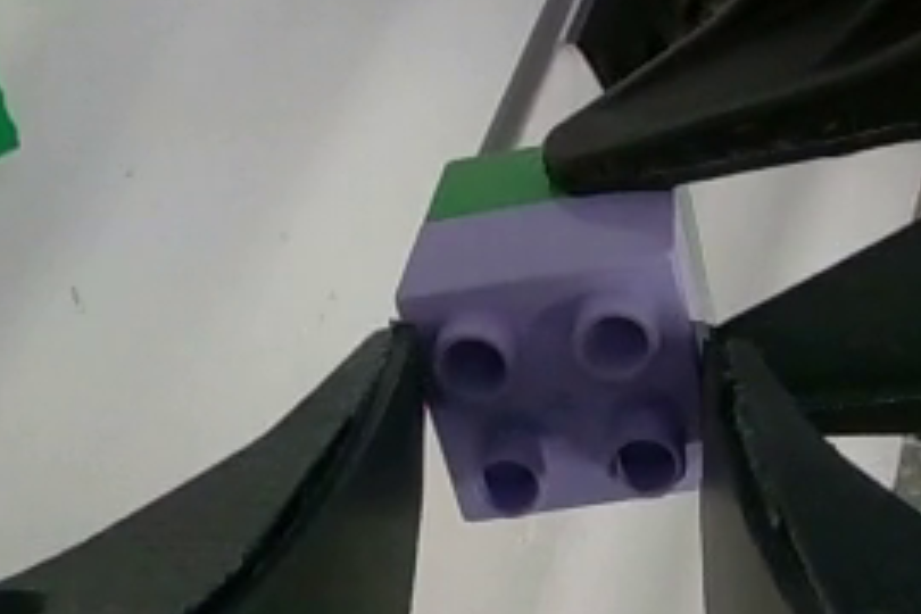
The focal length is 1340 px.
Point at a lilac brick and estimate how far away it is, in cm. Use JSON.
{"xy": [557, 363], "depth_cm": 14.7}
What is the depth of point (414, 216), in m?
0.436
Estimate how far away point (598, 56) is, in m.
0.528
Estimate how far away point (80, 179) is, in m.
0.318
